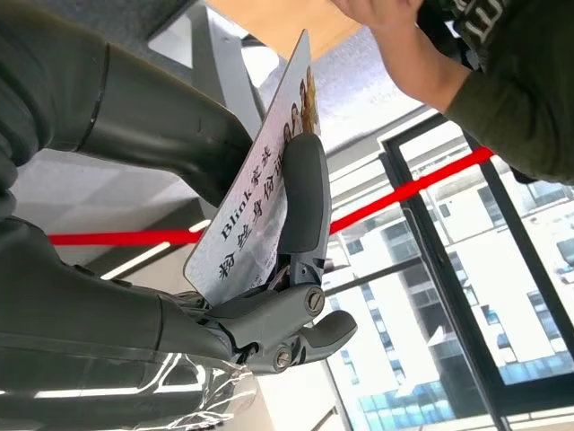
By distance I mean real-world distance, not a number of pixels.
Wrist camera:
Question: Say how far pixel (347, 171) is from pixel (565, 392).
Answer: Close to 2.42m.

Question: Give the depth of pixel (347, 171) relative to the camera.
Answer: Somewhere near 3.59m.

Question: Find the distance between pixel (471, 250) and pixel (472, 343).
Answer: The distance is about 0.76m.

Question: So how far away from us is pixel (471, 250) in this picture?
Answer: It's roughly 3.25m from the lens.

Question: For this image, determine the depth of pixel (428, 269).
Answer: That's 3.34m.

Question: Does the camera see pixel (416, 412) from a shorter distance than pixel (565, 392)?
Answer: No

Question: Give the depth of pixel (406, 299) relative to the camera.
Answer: Close to 3.45m.

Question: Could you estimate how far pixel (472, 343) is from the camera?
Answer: Depth: 3.17m.

